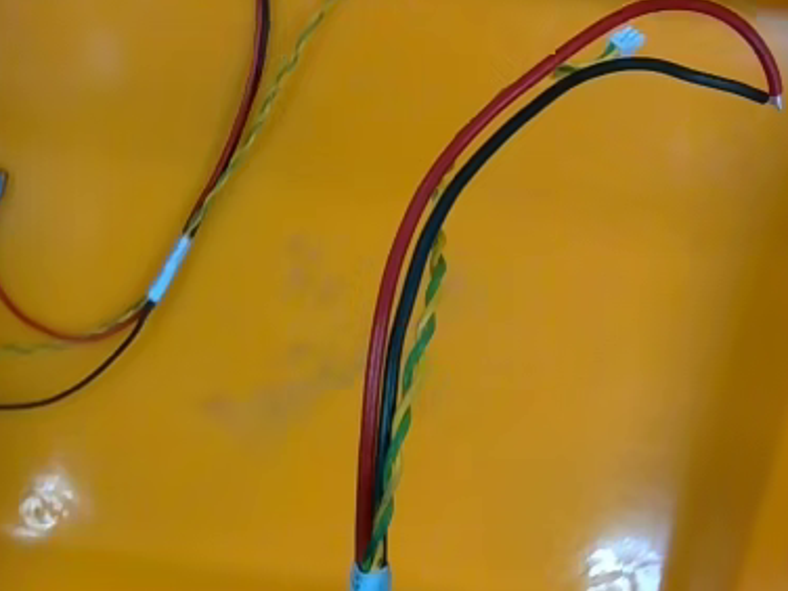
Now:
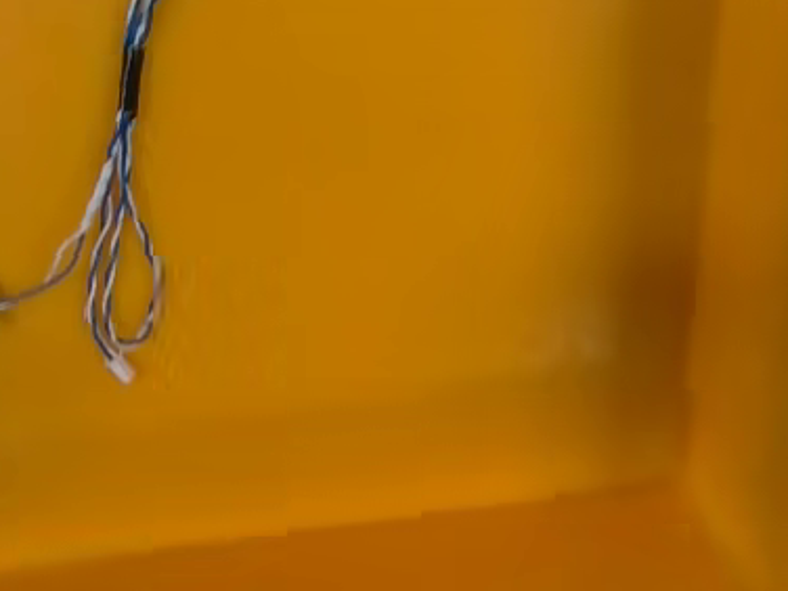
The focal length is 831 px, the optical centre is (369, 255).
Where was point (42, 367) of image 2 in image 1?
out of view
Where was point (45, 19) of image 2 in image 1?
out of view
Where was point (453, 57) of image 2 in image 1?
out of view
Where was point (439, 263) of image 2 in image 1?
out of view
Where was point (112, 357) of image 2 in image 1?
out of view
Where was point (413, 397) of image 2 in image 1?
out of view
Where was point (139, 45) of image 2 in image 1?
out of view
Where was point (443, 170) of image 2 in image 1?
out of view
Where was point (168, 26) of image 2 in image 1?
out of view
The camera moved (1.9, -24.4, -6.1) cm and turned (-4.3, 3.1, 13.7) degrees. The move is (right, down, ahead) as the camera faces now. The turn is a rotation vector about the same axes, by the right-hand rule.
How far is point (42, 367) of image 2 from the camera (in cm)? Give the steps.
In image 1: out of view, so can't triangulate
Depth ≈ 24.5 cm
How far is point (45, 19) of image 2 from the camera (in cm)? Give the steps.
In image 1: out of view, so can't triangulate
Depth ≈ 21.3 cm
